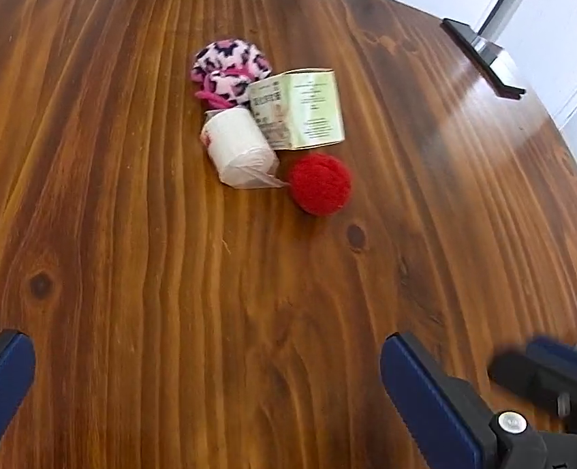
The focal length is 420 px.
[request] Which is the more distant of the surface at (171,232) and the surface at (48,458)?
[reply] It would be the surface at (171,232).
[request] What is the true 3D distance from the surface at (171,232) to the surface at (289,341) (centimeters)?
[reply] approx 9.6 centimetres
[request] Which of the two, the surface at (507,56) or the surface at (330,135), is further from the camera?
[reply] I'd go with the surface at (507,56).
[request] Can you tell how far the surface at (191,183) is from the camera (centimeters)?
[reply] The surface at (191,183) sits about 26.8 centimetres away.
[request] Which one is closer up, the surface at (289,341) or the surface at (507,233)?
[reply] The surface at (289,341) sits closer.
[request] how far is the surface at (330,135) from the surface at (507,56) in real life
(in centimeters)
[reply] Somewhere around 57.0 centimetres.
